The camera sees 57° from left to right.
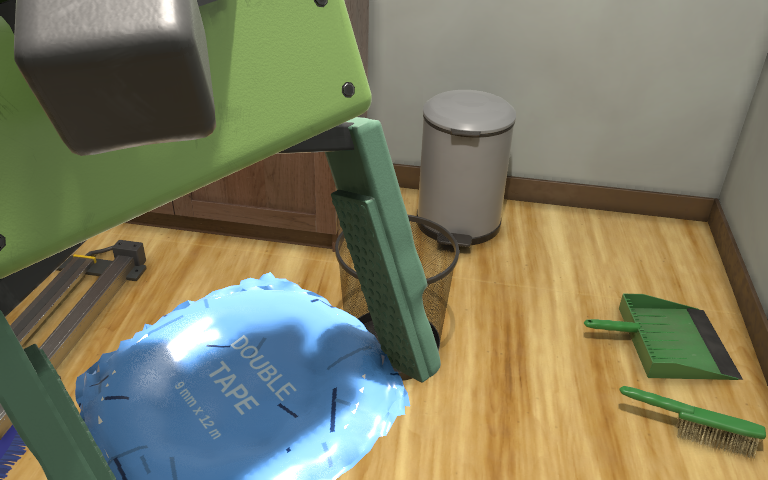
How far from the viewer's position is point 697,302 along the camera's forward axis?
1.828 metres

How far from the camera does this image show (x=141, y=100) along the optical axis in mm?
104

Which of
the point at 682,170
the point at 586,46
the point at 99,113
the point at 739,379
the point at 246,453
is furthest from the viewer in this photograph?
the point at 682,170

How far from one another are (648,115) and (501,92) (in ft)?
1.367

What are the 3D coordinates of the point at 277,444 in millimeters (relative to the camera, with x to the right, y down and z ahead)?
(-34, 66, 228)

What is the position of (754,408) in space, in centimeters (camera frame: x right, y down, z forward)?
(79.6, 36.2, 153.2)

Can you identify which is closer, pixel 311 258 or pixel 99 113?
pixel 99 113

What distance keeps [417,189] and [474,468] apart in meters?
1.072

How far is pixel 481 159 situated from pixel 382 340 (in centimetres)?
164.5

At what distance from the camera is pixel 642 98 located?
1.987 meters

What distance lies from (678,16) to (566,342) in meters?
0.903

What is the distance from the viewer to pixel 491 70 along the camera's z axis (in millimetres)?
2020

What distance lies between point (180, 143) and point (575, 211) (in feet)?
6.922

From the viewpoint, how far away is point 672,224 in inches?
84.02

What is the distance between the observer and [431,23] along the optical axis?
197.6 centimetres

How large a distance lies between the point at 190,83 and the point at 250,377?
0.170m

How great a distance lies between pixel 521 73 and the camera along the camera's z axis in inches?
79.10

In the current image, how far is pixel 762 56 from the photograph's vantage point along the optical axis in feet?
6.135

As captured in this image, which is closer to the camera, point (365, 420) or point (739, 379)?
point (365, 420)

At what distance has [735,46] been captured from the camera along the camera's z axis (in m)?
1.868

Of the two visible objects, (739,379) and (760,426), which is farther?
(739,379)

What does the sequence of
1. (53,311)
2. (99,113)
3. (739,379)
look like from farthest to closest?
(53,311), (739,379), (99,113)

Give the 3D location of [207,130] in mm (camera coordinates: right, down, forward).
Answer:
(-28, -17, 114)
